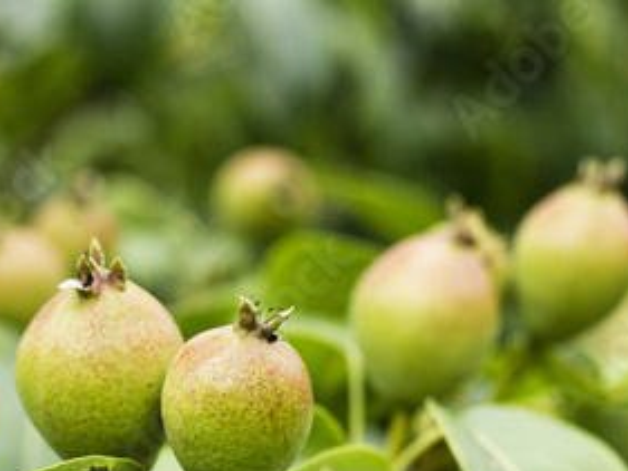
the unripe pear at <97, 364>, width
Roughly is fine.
Maybe 3 centimeters.
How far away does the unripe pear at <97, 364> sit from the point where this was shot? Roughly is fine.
Approximately 30 centimeters.
